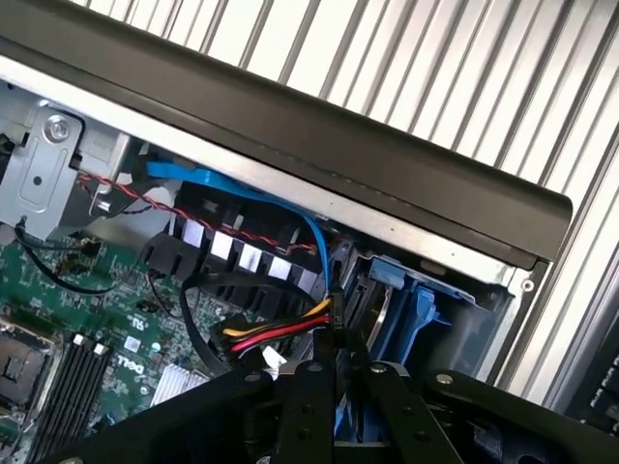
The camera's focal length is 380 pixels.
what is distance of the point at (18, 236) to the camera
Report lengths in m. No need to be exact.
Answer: 0.27
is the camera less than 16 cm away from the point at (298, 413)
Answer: yes
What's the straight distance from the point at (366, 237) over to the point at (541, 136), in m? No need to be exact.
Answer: 0.24
